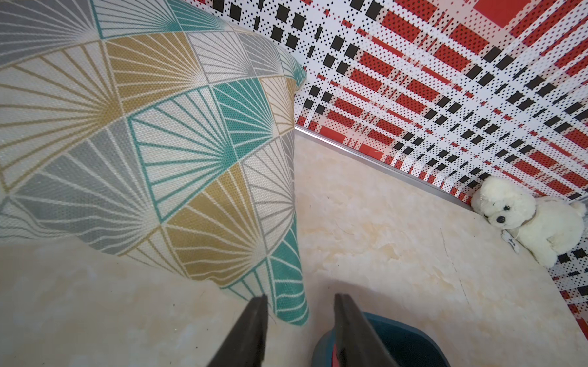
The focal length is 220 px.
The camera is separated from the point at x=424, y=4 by 0.352 m.
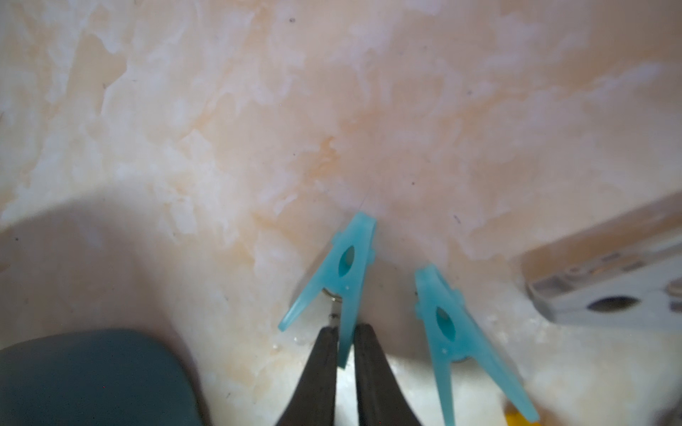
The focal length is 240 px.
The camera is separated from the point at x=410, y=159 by 0.087 m.
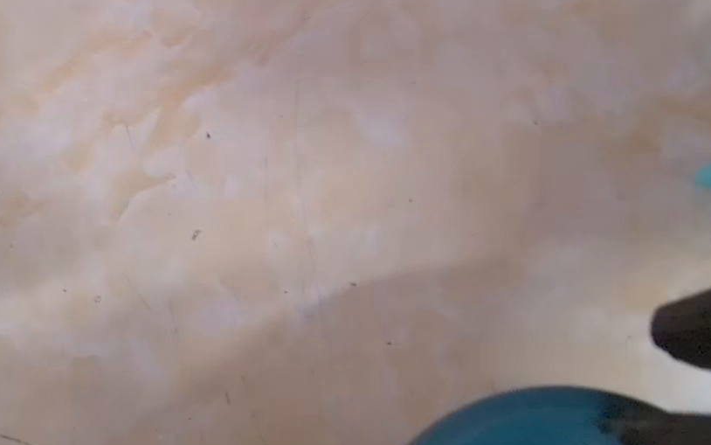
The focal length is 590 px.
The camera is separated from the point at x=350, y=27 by 0.257 m.
